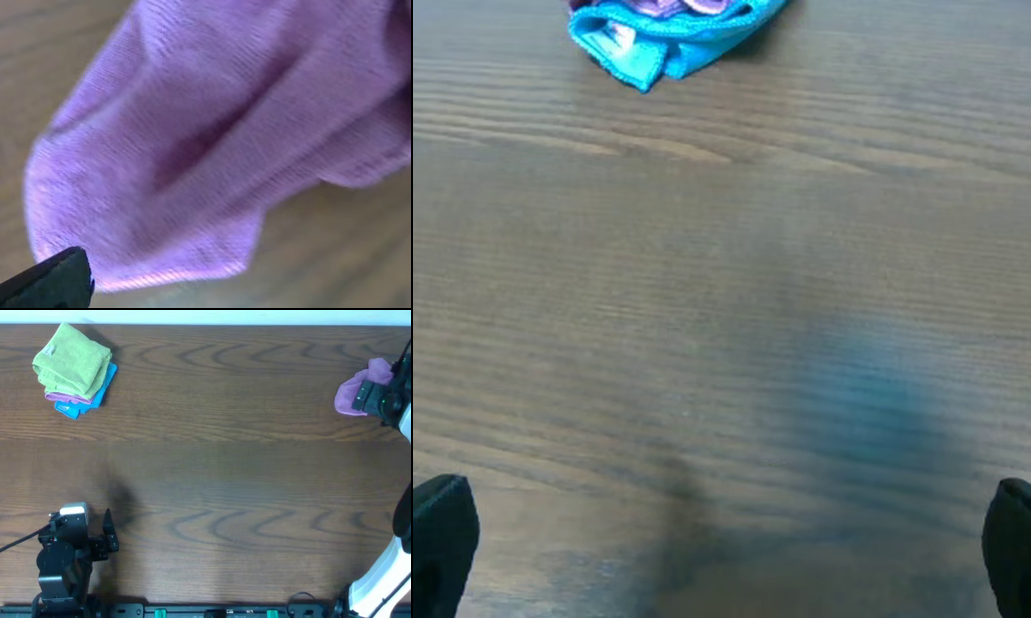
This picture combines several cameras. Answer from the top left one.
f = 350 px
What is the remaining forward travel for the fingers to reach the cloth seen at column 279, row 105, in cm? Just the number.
3.8

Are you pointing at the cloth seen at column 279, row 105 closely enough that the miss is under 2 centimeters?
No.

